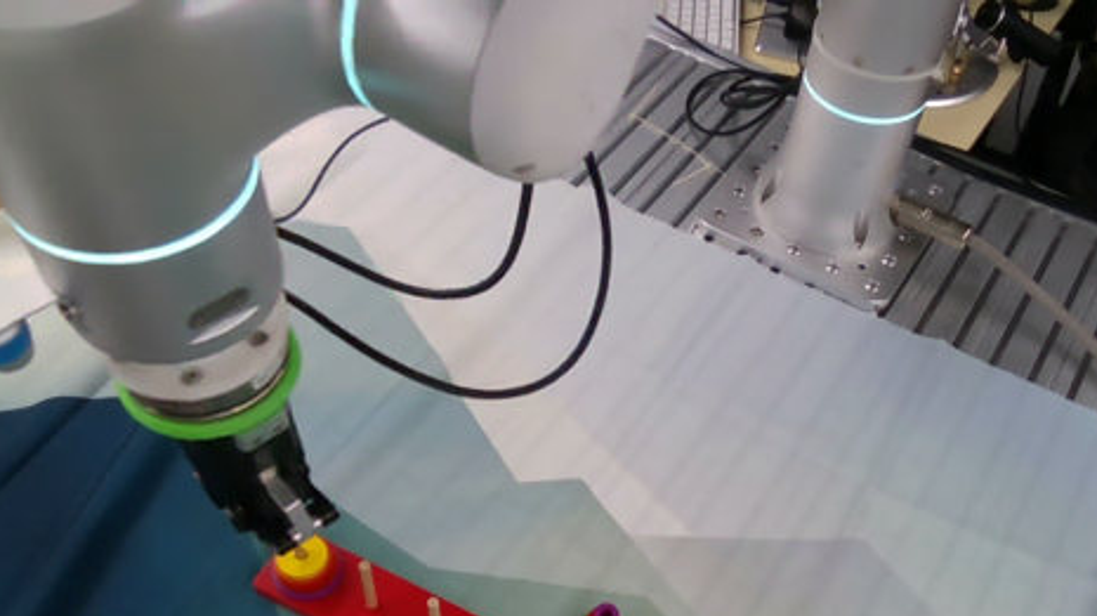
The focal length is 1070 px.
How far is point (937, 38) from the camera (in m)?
0.961
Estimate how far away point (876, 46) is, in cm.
95.7
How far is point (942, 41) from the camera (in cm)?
97.1
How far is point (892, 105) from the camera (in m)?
1.005
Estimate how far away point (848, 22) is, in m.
0.958
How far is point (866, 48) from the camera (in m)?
0.962
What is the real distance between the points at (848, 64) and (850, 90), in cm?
2.6
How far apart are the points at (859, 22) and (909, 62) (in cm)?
5.9
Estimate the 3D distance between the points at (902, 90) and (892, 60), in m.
0.037
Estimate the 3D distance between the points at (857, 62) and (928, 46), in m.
0.063
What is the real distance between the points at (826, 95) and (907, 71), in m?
0.080
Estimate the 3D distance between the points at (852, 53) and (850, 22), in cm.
2.7
